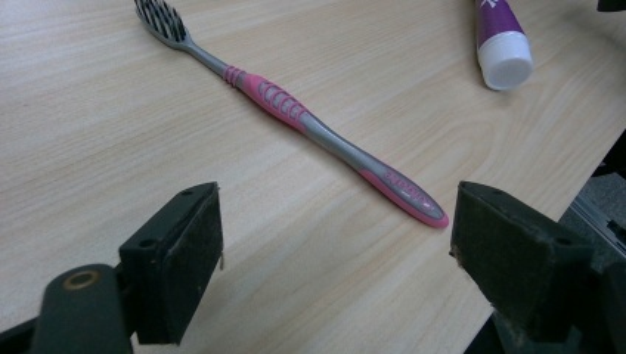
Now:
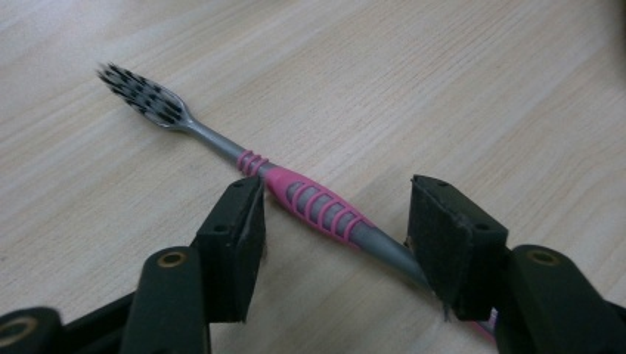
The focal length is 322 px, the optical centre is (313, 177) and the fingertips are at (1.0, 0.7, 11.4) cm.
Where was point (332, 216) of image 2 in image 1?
[288, 105]
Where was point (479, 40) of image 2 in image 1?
[389, 41]
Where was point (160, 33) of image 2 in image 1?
out of view
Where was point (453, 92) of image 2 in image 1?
[371, 64]
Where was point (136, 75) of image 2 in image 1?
[162, 1]
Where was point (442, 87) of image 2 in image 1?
[364, 60]
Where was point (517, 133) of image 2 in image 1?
[410, 93]
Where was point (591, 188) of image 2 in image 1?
[453, 129]
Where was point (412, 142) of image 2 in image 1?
[344, 85]
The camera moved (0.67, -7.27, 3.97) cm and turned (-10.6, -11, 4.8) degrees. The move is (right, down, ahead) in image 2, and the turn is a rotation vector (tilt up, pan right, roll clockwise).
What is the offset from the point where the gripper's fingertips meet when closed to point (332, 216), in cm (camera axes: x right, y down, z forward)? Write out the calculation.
Match in image 1: (288, 105)
Lens distortion: small
Without the rotation = (288, 105) rotated by (10.6, 11, -4.8) degrees = (342, 39)
Parallax in y = 39 - 216 = -177 px
Pixels from centre = 39 - 177 = -138 px
Depth = (focal length * move down - pixels from centre * move ahead) / parallax = (322 * (-7.27) - (-138) * 3.97) / (-177) = (-2340.94 - (-547.86)) / (-177) = -1793.08 / (-177) = 10.1 cm
Right of the camera = (x - centre x) * depth / focal length = (332 - 313) * 10.1 / 322 = 0.6 cm
Down from the camera = (y - centre y) * depth / focal length = (216 - 177) * 10.1 / 322 = 1.2 cm
Offset = (right, down, depth) - fingertips = (0.6, 1.2, 10.1) - (1.0, 0.7, 11.4) = (-0.4, 0.5, -1.3) cm
Between the fingers? yes
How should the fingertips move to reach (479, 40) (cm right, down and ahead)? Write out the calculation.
Match in image 1: (389, 41)
Lens distortion: small
Without the rotation = (389, 41) rotated by (10.6, 11, -4.8) degrees = (454, -59)
Parallax in y = -59 - 40 = -99 px
Pixels from centre = -59 - 177 = -236 px
Depth = (focal length * move down - pixels from centre * move ahead) / parallax = (322 * (-7.27) - (-236) * 3.97) / (-99) = (-2340.94 - (-936.92)) / (-99) = -1404.02 / (-99) = 14.2 cm
Right of the camera = (x - centre x) * depth / focal length = (479 - 313) * 14.2 / 322 = 7.3 cm
Down from the camera = (y - centre y) * depth / focal length = (40 - 177) * 14.2 / 322 = -6.0 cm
Offset = (right, down, depth) - fingertips = (7.3, -6.0, 14.2) - (1.0, 0.7, 11.4) = (6.3, -6.7, 2.8) cm
Between the fingers? no
